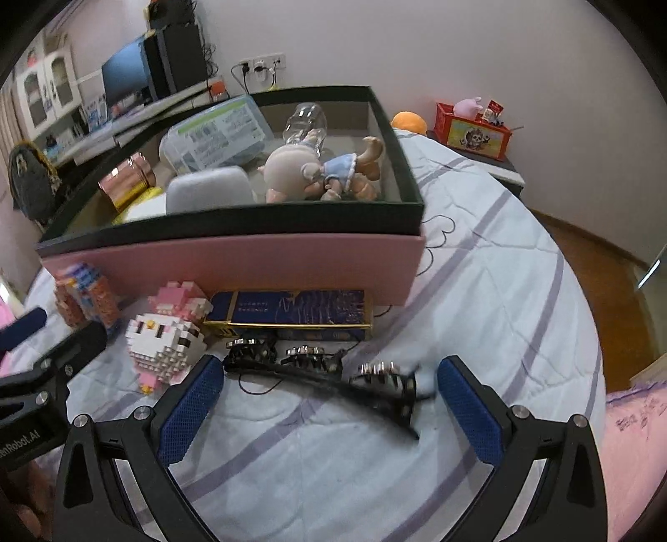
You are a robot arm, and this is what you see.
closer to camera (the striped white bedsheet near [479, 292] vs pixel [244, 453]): Pixel [244, 453]
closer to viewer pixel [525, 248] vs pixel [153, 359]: Pixel [153, 359]
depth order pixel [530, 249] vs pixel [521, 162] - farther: Pixel [521, 162]
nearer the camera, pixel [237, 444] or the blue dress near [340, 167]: Pixel [237, 444]
